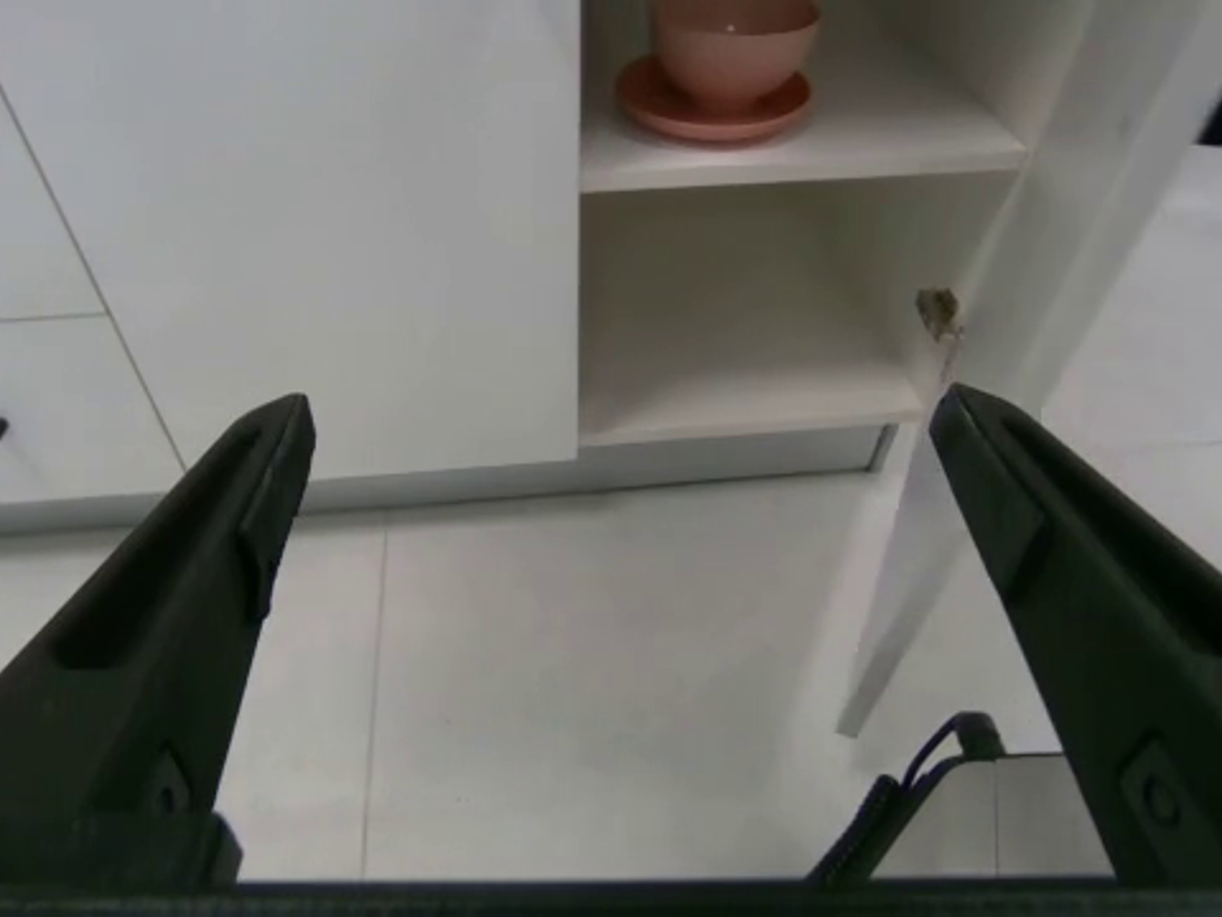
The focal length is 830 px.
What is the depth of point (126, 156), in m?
0.584
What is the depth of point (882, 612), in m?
0.843
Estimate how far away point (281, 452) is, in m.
0.115
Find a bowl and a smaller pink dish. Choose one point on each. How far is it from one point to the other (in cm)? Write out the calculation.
Bowl: at (729, 42), depth ≈ 65.4 cm
Smaller pink dish: at (665, 113), depth ≈ 68.9 cm
Difference in the image plane ≈ 6.3 cm
Depth difference = 68.9 − 65.4 = 3.5 cm
Total distance = √(difference in the image plane² + depth difference²) = √(6.3² + 3.5²) = 7.2 cm
